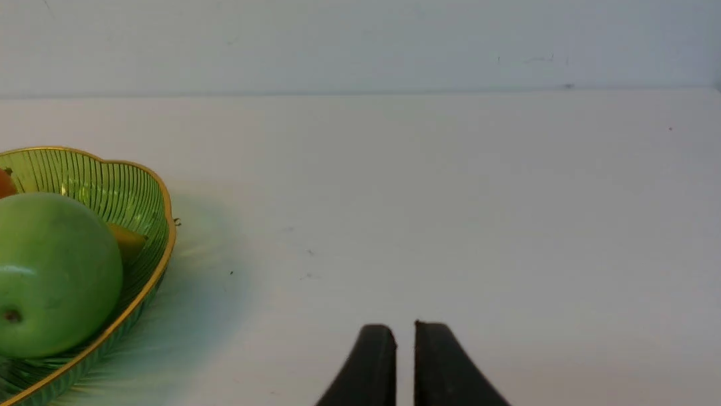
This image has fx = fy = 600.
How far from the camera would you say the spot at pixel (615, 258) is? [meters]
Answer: The camera is 0.372 meters from the spot at pixel (615, 258).
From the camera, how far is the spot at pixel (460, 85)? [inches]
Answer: Around 22.7 inches.
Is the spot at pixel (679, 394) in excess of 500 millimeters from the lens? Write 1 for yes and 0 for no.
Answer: 0
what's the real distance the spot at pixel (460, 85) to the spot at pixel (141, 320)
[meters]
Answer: Close to 0.364 meters.
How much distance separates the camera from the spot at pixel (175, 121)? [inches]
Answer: Approximately 21.6 inches.
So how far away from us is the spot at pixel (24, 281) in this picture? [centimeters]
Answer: Estimated at 28.0 centimeters.
